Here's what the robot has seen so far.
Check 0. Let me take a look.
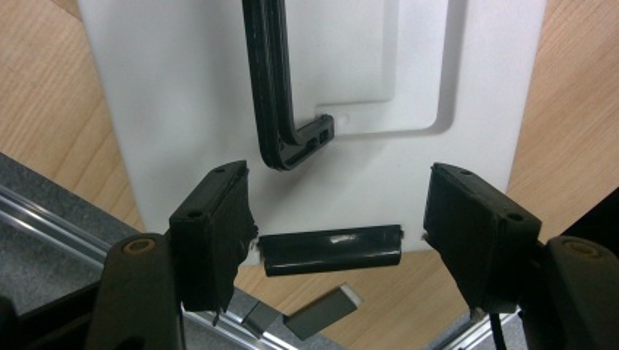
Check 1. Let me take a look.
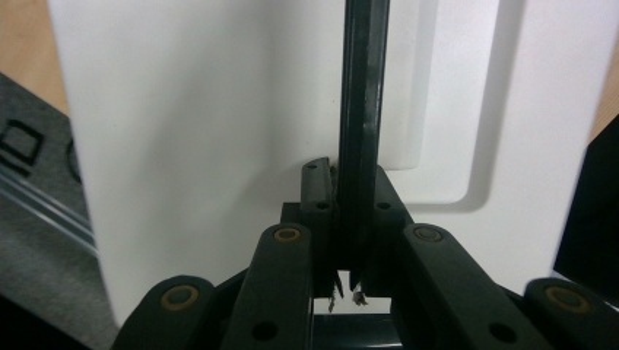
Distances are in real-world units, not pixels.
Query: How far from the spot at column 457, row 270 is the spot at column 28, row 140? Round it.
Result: A straight line from the spot at column 28, row 140 to the spot at column 457, row 270 would be 44 inches long.
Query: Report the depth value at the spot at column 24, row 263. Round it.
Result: In this image, the depth of the spot at column 24, row 263 is roughly 37 inches.
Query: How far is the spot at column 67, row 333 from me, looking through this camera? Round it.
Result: The image puts the spot at column 67, row 333 at a depth of 39 inches.
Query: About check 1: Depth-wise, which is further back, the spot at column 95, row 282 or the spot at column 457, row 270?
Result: Of the spot at column 95, row 282 and the spot at column 457, row 270, the more remote from the camera is the spot at column 95, row 282.
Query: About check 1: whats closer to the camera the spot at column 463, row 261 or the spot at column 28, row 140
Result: When the spot at column 463, row 261 and the spot at column 28, row 140 are compared by distance to the camera, the closer is the spot at column 463, row 261.
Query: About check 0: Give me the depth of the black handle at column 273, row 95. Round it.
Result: Seen from the camera, the black handle at column 273, row 95 lies at a depth of 3 inches.
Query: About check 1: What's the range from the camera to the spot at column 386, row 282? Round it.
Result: The camera sees the spot at column 386, row 282 at a depth of 3 inches.
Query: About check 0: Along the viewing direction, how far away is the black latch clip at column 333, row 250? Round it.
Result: Relative to the camera, the black latch clip at column 333, row 250 sits at a depth of 6 inches.
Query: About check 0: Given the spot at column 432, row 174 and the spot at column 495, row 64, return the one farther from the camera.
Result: Looking at the spot at column 432, row 174 and the spot at column 495, row 64, the one further back is the spot at column 495, row 64.
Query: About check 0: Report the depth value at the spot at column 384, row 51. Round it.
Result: In camera coordinates, the spot at column 384, row 51 has a depth of 5 inches.
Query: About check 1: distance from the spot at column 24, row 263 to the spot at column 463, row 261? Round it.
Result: As the crow flies, the spot at column 24, row 263 to the spot at column 463, row 261 is 50 inches.
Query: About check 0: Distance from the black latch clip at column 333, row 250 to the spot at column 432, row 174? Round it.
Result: The real-world distance between the spot at column 432, row 174 and the black latch clip at column 333, row 250 is approximately 3 inches.
